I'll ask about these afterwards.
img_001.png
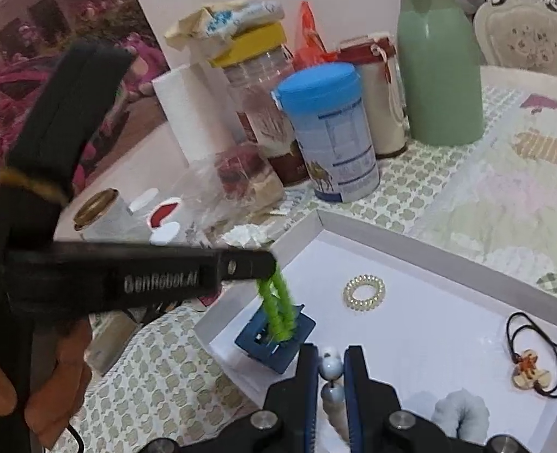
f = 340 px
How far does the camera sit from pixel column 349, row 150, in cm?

about 40.6 centimeters

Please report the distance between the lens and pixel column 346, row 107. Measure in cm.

about 37.4 centimeters

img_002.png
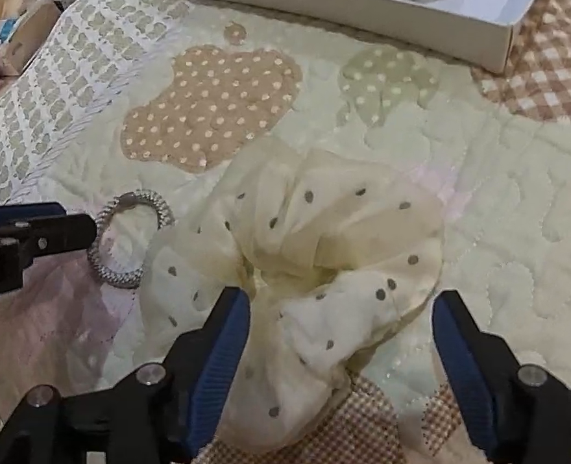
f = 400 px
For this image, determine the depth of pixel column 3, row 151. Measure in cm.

about 29.1 centimeters

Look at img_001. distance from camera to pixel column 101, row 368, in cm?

about 37.6 centimeters

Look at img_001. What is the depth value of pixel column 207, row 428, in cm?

about 27.2 centimeters

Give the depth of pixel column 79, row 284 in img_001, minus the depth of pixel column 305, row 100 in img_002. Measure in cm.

-12.1 centimeters

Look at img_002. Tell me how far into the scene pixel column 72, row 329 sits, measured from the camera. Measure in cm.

about 19.8 centimeters

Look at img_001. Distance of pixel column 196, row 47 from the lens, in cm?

about 40.6 centimeters

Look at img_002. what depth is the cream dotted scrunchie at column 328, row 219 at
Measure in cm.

about 14.0 centimeters

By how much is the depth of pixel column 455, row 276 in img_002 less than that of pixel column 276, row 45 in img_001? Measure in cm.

28.7 centimeters

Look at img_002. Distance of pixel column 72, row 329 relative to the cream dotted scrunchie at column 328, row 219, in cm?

about 16.0 centimeters

